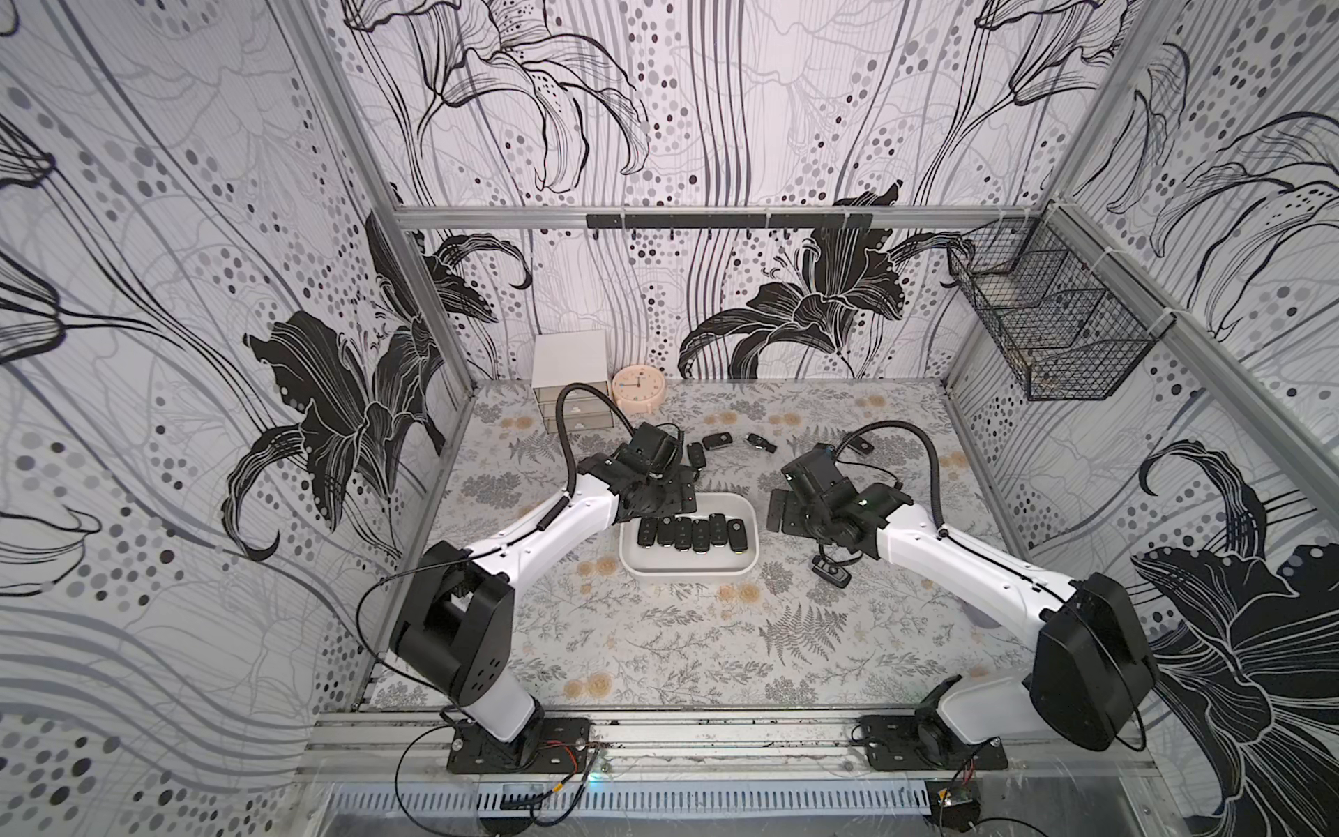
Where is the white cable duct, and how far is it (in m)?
(345, 801), 0.720 m
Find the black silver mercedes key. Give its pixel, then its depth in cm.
(754, 438), 111.0 cm
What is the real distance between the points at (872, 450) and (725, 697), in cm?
59.0
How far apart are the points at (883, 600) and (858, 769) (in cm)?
26.8
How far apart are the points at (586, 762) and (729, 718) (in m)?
0.22
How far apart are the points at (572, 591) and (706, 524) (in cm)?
27.4
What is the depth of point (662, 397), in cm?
118.6
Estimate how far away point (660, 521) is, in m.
0.98
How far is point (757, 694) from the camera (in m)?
0.80
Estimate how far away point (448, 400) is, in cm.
120.4
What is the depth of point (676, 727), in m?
0.78
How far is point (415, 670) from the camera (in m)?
0.46
